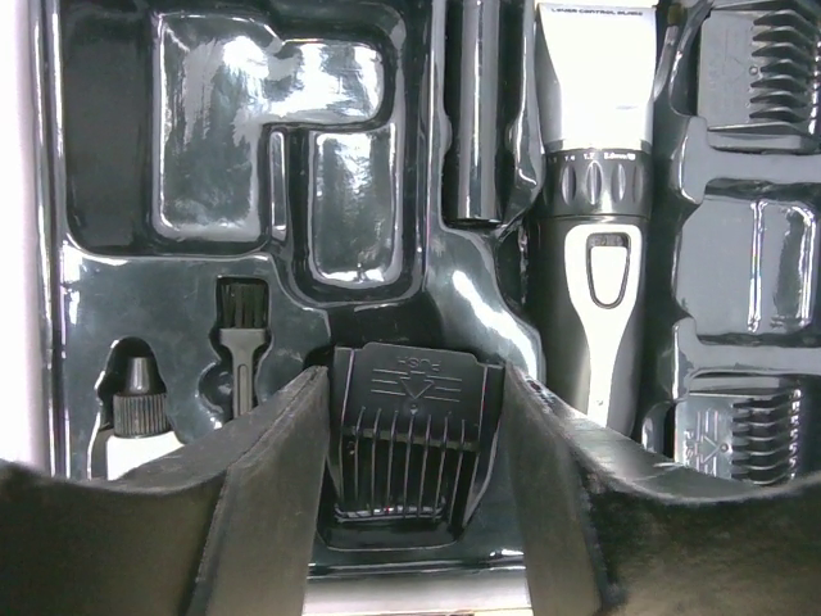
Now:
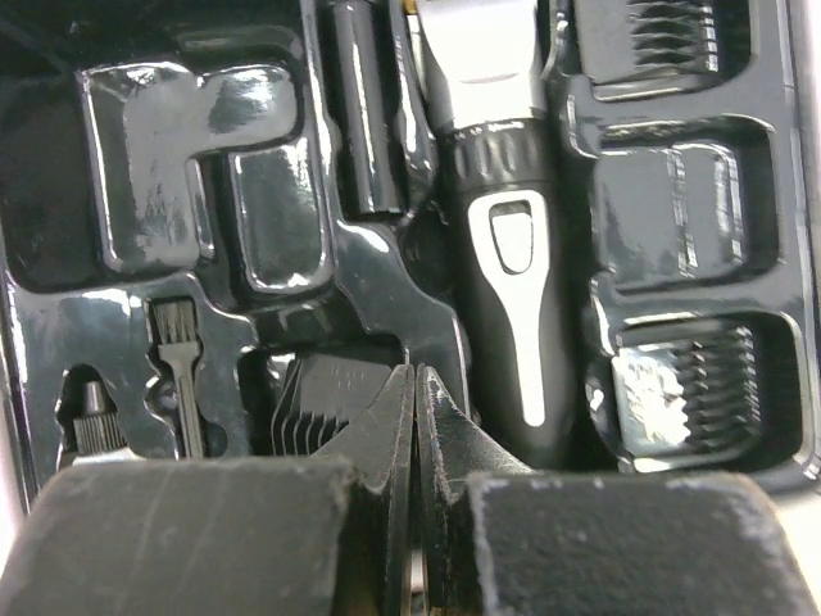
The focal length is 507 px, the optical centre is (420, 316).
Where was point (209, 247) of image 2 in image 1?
[280, 227]
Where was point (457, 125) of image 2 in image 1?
[565, 145]
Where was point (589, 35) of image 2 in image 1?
[709, 79]
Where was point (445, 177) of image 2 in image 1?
[545, 197]
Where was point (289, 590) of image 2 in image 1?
on the gripper
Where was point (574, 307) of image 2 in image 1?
[648, 347]
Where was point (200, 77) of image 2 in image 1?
[286, 43]
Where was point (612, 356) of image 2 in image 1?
[679, 400]
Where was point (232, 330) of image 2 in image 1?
[305, 322]
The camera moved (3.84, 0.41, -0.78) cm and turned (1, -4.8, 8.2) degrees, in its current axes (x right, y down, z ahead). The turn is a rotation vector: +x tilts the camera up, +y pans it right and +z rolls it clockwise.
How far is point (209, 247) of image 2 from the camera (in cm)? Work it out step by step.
Match in image 1: (280, 227)
Lens distortion: small
Corrected for the turn = (280, 227) rotated by (-1, 4.8, -8.2) degrees = (315, 255)
Disparity in x = 315 - 209 = 106 px
Pixels from centre = 315 - 420 = -105 px
Depth = (focal length · move right - pixels from centre · move ahead) / disparity = (507 · 3.84 - (-105) · (-0.78)) / 106 = (1946.88 - 81.9) / 106 = 1864.98 / 106 = 17.6 cm
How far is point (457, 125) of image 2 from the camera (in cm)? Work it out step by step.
Match in image 1: (565, 145)
Lens distortion: small
Corrected for the turn = (565, 145) rotated by (-1, 4.8, -8.2) degrees = (585, 128)
Disparity in x = 585 - 457 = 128 px
Pixels from centre = 585 - 420 = 165 px
Depth = (focal length · move right - pixels from centre · move ahead) / disparity = (507 · 3.84 - 165 · (-0.78)) / 128 = (1946.88 - (-128.7)) / 128 = 2075.58 / 128 = 16.2 cm
